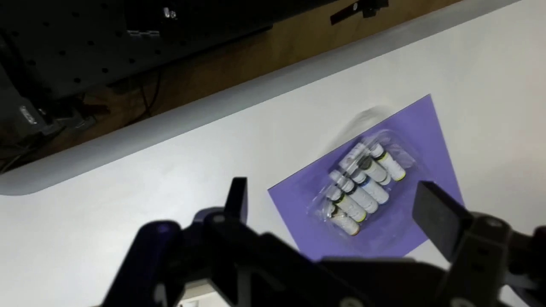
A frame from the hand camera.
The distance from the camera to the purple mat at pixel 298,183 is 504 mm.
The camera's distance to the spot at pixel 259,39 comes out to 1198 mm.
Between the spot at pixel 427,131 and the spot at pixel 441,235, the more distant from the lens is the spot at pixel 427,131.
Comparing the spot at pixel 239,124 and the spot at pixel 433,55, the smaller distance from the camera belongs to the spot at pixel 239,124.
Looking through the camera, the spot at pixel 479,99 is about 581 mm away.
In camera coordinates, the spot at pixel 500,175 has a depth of 634 mm.
